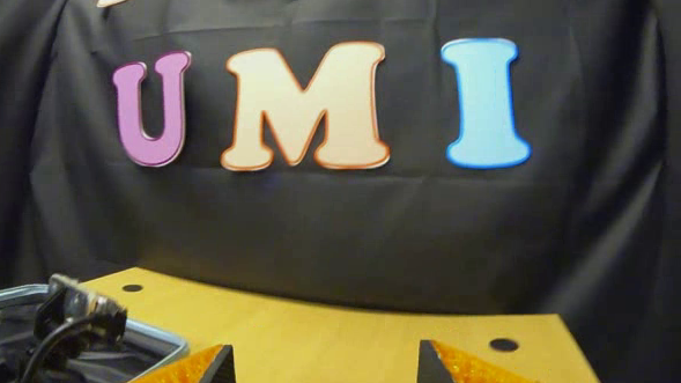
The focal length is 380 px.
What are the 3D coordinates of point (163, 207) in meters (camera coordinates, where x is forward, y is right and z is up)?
(0.860, -0.447, -0.048)

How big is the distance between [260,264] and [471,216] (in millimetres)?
483

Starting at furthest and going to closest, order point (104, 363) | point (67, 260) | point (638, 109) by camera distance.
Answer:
point (67, 260), point (638, 109), point (104, 363)

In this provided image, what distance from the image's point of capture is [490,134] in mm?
709

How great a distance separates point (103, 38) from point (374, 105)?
0.88 metres

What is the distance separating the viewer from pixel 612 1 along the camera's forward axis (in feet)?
1.98

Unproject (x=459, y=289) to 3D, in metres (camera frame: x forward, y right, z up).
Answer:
(0.743, 0.257, -0.240)

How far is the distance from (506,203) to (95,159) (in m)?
1.07

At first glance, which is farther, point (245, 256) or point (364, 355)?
point (245, 256)

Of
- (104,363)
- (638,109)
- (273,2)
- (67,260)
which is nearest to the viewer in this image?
(104,363)

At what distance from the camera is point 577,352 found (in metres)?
0.51

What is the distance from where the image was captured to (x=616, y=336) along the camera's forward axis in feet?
2.17

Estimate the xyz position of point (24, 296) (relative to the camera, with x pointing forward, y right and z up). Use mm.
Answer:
(503, -624, -243)

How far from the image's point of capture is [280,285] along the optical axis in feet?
2.71

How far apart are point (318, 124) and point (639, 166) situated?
29.49 inches

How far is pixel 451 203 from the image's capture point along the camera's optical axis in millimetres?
731

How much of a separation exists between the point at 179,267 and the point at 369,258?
1.617 feet

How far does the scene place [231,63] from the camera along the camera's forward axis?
80.3 centimetres

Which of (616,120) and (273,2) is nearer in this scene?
(616,120)

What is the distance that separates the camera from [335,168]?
0.78 metres

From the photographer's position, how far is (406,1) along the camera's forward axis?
29.03 inches

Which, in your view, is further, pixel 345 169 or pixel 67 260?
pixel 67 260

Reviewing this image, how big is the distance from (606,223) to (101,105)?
4.445 ft
